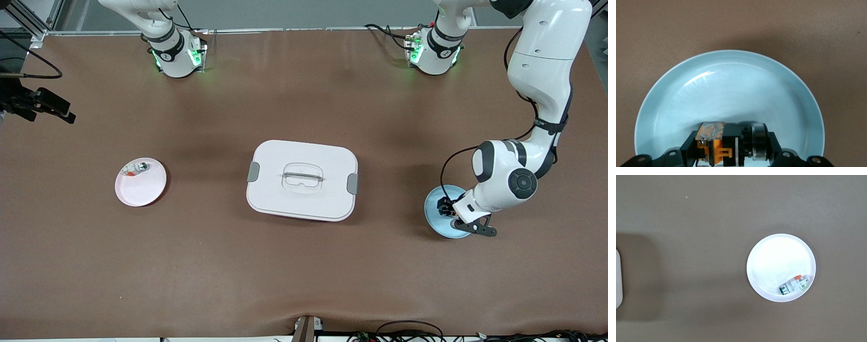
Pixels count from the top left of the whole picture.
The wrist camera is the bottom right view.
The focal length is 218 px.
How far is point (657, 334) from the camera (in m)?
0.632
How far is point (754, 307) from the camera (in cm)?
60.9
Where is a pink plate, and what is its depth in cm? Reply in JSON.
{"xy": [767, 271], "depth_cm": 58.0}
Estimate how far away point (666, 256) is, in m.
0.600
